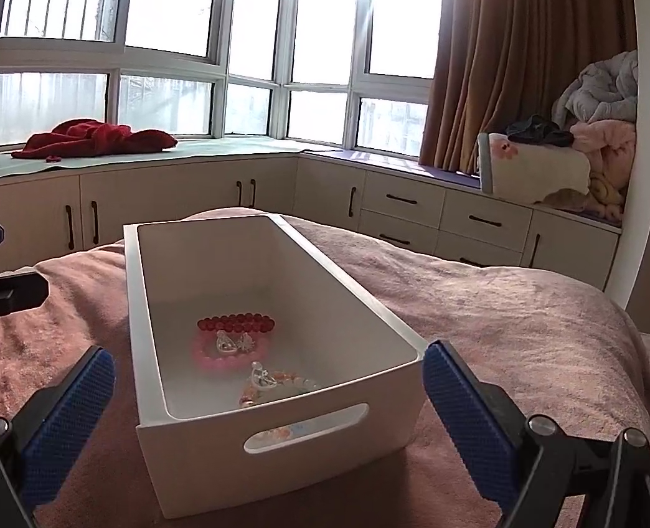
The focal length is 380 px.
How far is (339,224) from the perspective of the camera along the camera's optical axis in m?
1.719

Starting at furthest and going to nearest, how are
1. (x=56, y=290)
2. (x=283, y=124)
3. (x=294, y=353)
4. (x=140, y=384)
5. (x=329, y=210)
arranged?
1. (x=283, y=124)
2. (x=329, y=210)
3. (x=56, y=290)
4. (x=294, y=353)
5. (x=140, y=384)

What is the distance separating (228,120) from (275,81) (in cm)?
48.8

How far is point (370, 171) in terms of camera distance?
5.181ft

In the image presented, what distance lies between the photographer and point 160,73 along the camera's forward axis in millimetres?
1612

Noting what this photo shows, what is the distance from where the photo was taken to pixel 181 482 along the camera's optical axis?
0.182 m

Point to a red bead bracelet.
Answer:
(236, 321)

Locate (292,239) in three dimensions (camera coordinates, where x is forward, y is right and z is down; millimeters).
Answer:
(397, -33, -26)

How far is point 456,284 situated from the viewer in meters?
0.528

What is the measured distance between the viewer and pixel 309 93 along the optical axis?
2360 millimetres

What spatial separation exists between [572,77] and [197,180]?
5.903ft

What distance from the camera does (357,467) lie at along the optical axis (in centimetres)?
25.7

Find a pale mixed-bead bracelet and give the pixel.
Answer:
(271, 382)

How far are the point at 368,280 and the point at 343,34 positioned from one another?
2.154m

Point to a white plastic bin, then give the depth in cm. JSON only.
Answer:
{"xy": [146, 320], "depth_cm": 23.5}

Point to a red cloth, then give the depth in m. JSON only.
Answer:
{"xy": [96, 136], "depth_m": 1.075}

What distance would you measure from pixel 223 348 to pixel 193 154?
3.639ft

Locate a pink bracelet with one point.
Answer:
(208,357)

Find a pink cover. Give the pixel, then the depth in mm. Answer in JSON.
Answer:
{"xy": [520, 320], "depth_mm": 397}

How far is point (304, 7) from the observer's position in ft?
7.158

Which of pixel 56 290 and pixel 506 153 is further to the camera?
pixel 506 153

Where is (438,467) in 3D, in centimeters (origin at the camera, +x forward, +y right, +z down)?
(24.3, 8.7, 14.8)

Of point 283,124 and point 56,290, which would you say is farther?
point 283,124
